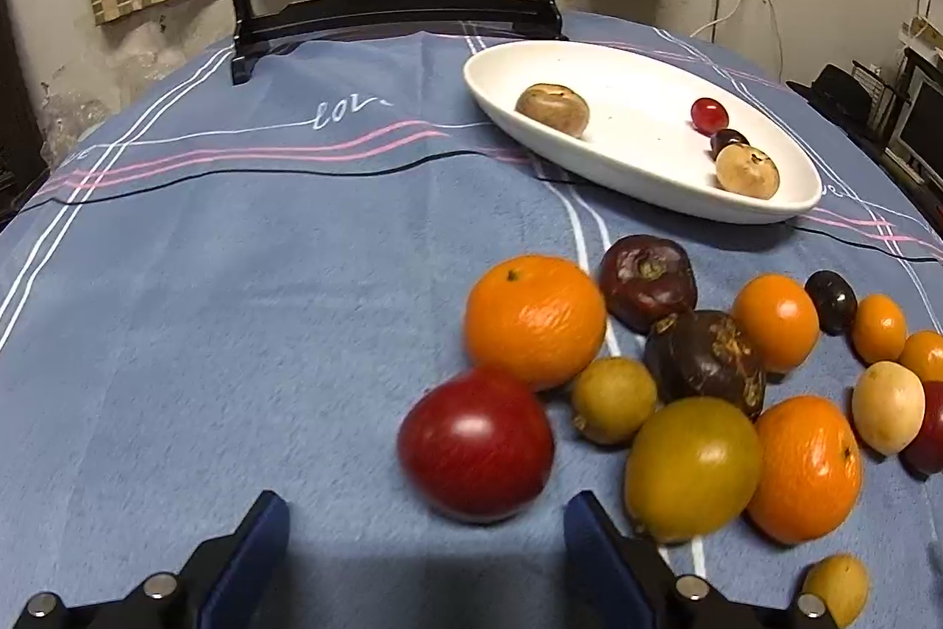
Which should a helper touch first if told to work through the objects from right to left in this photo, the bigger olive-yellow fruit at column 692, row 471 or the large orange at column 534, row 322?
The bigger olive-yellow fruit
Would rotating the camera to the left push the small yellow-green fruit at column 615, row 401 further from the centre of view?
Yes
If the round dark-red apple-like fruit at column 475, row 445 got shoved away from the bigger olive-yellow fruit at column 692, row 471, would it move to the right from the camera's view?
No
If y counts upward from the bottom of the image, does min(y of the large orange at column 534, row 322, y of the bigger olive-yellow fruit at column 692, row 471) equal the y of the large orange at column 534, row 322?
No
